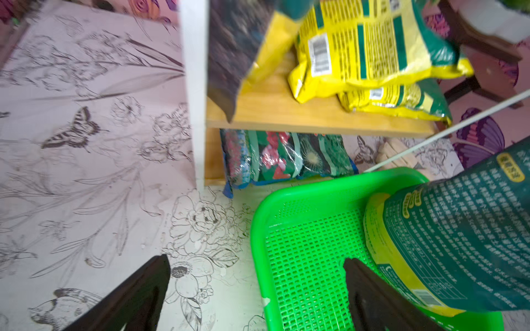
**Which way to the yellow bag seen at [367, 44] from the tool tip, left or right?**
The yellow bag seen at [367, 44]? right.

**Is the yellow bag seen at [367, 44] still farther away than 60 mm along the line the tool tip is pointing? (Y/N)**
Y.

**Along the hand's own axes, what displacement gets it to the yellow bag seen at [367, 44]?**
Go 101 mm to the right, 102 mm up and 133 mm forward.

